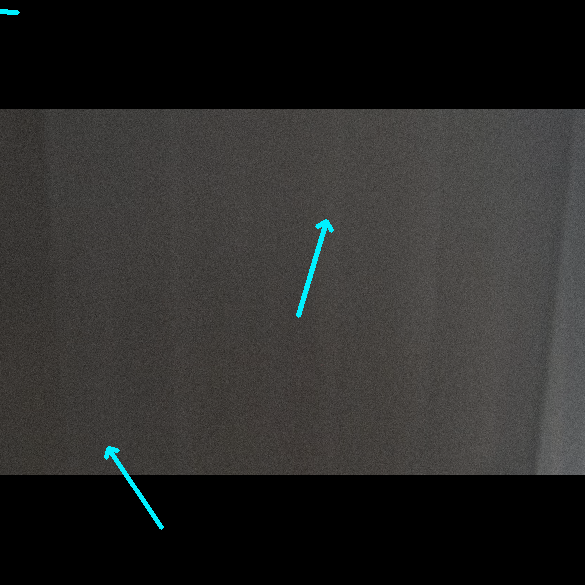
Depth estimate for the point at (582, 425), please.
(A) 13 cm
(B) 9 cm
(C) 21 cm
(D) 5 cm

A

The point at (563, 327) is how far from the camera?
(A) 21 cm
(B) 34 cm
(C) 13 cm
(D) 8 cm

C

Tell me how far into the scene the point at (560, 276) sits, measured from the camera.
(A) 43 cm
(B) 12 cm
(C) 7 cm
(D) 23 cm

B

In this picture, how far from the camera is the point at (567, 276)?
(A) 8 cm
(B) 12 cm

B

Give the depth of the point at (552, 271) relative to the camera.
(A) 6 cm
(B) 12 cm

B

